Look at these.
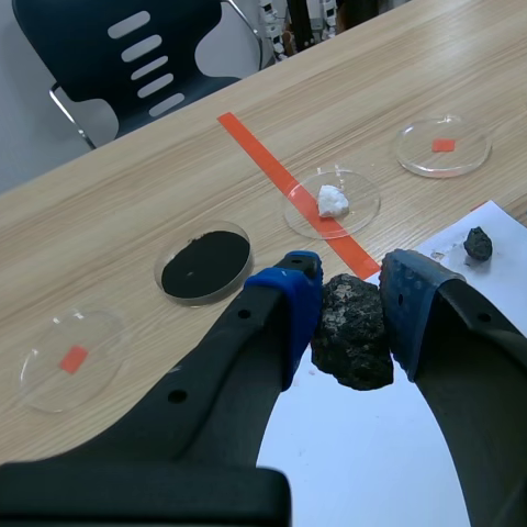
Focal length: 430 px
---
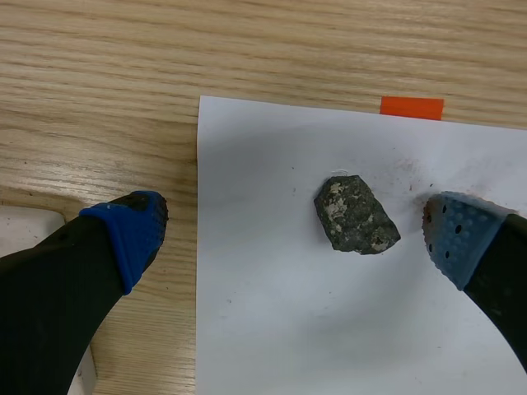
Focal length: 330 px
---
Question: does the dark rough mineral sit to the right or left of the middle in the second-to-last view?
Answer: right

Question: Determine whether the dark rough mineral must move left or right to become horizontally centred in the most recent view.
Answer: left

